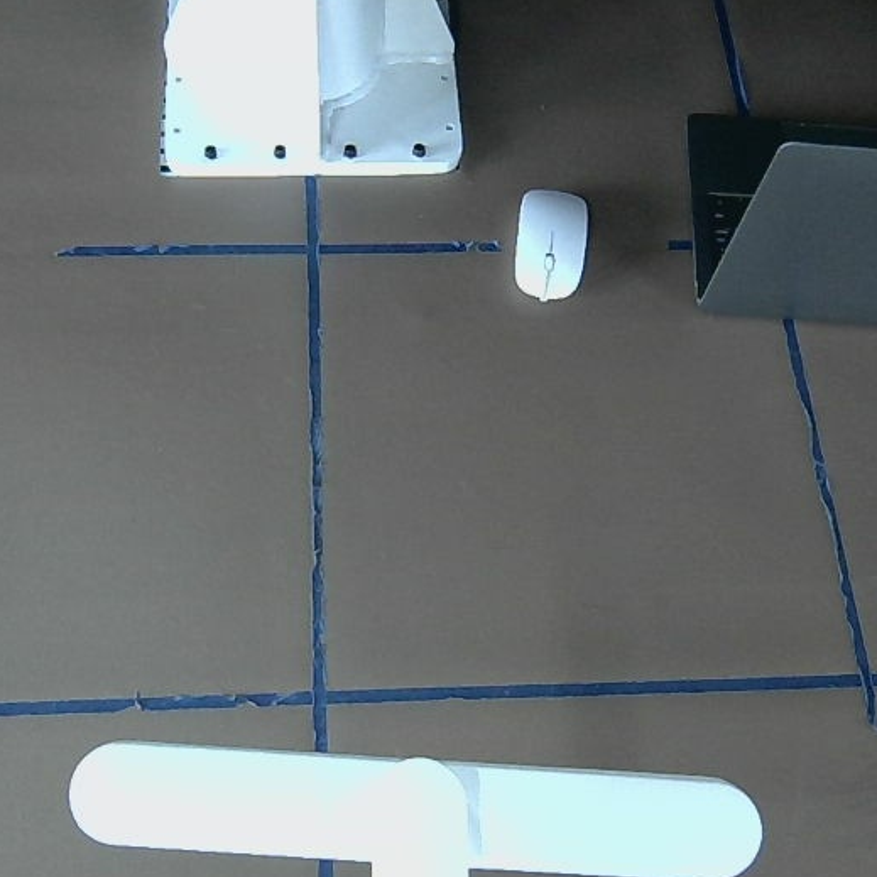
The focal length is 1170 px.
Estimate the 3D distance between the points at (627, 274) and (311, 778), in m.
0.672
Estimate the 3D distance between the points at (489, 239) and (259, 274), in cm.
20.1
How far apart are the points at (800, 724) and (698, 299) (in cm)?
36.5
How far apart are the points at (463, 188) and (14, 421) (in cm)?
43.5
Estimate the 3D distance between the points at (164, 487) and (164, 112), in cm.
37.2
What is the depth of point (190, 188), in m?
1.017
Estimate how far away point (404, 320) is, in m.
0.970
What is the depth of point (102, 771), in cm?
46.2
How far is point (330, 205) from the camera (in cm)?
101.7
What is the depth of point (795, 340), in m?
0.977
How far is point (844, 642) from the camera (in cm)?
87.5
